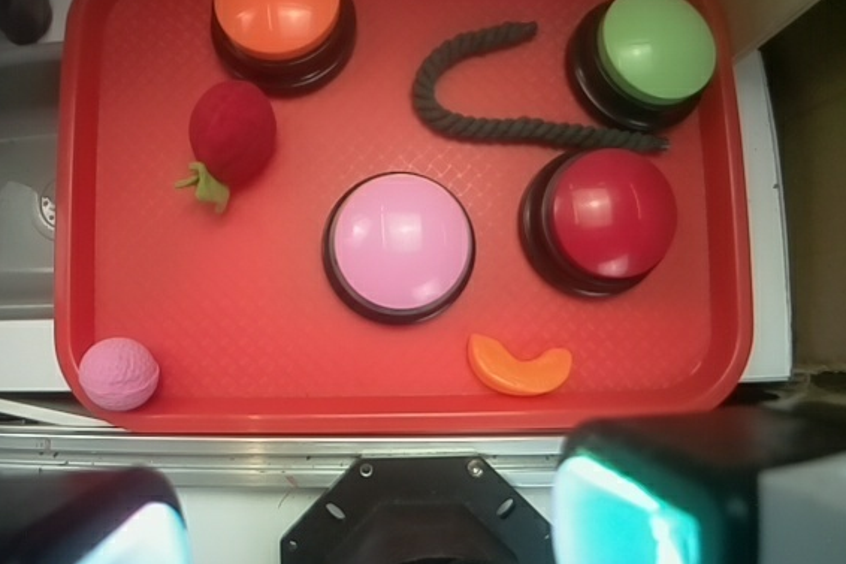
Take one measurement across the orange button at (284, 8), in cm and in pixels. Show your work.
Physical span ≈ 6.9 cm
Edge pixels: (214, 8), (338, 8)
Span in the image = 338 - 214 = 124 px
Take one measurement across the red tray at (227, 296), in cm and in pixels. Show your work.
Physical span ≈ 41.3 cm
Edge pixels: (59, 195), (743, 195)
Span in the image = 743 - 59 = 684 px
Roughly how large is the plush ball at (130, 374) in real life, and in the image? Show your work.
Physical span ≈ 4.2 cm
Edge pixels: (79, 374), (159, 374)
Span in the image = 159 - 79 = 80 px
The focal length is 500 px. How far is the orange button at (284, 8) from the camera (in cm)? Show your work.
Distance from the camera = focal length × physical span / span in the image = 500 × 6.9 / 124 = 27.8 cm
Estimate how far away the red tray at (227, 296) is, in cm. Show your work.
Distance from the camera = focal length × physical span / span in the image = 500 × 41.3 / 684 = 30.2 cm
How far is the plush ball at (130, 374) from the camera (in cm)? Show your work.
Distance from the camera = focal length × physical span / span in the image = 500 × 4.2 / 80 = 26.2 cm
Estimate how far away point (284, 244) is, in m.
0.290
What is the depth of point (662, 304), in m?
0.295
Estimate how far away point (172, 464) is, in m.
0.285
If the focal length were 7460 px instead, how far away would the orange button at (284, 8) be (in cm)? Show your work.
Distance from the camera = focal length × physical span / span in the image = 7460 × 6.9 / 124 = 415.1 cm
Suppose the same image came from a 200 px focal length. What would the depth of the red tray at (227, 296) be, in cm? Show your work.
Distance from the camera = focal length × physical span / span in the image = 200 × 41.3 / 684 = 12.1 cm
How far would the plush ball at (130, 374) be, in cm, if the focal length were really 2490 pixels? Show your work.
Distance from the camera = focal length × physical span / span in the image = 2490 × 4.2 / 80 = 130.7 cm
